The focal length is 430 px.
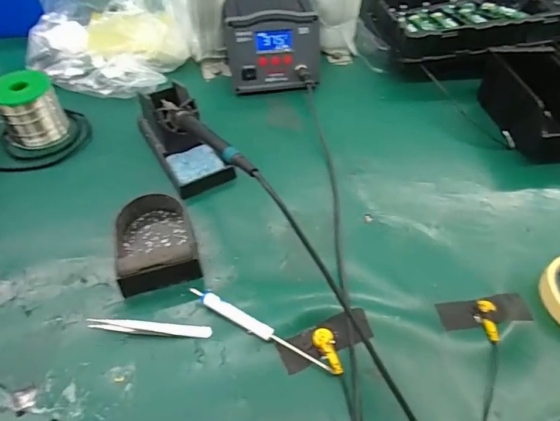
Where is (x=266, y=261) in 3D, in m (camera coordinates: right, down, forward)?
(-0.014, 0.052, 0.443)

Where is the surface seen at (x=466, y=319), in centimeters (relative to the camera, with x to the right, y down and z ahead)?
(17.0, 9.9, 39.0)

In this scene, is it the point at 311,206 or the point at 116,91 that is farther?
the point at 116,91

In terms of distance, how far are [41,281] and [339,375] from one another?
294 mm

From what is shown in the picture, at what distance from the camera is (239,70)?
601 mm

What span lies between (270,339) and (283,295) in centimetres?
4.6

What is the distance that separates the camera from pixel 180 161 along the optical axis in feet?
1.690

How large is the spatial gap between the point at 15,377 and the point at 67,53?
1.533ft

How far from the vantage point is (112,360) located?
1.226 feet

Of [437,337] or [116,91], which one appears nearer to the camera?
[437,337]

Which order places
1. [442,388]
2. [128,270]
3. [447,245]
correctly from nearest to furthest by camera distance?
[442,388] < [128,270] < [447,245]

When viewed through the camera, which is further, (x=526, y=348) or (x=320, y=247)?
(x=320, y=247)

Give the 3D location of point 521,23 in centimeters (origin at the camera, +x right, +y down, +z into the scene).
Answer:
(35.7, -27.6, 60.7)

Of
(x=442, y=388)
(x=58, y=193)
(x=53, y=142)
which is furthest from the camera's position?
(x=53, y=142)

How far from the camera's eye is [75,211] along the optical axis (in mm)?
479

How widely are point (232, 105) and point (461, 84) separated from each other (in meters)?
0.341

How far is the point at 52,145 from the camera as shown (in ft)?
1.830

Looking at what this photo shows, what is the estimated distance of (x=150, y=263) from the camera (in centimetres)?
39.5

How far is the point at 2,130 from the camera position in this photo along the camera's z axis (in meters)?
0.547

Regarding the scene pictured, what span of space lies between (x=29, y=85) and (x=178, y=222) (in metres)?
0.257

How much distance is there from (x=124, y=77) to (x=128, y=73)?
0.011 meters

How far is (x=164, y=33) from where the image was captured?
2.102ft

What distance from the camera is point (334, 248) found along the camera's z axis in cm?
44.4
